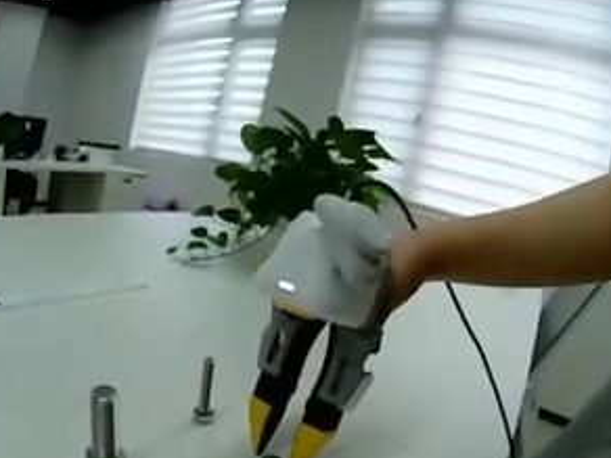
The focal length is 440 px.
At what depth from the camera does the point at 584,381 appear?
190.0 centimetres

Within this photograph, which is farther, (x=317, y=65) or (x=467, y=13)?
(x=317, y=65)

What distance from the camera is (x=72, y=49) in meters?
4.38

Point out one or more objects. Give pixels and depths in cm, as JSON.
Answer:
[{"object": "potted plant", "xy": [306, 172], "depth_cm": 100.5}]

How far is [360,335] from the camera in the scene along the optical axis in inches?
11.61

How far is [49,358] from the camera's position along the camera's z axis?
15.03 inches

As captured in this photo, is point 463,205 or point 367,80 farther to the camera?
point 367,80

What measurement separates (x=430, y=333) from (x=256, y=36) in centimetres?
317.6

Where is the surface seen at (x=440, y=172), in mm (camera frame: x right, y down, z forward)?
(786, -346, 2508)

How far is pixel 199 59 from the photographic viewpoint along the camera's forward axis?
12.035 ft

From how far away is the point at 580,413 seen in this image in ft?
1.00

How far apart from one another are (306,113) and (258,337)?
2.58m

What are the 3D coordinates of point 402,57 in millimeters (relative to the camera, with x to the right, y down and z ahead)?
(614, -1108, 2639)

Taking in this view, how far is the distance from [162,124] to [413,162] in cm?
241.2

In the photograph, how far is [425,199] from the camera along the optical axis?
2.56 meters

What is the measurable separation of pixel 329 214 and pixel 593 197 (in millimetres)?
210

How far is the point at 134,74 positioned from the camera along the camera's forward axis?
411.8 cm

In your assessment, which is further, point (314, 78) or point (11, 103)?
point (11, 103)
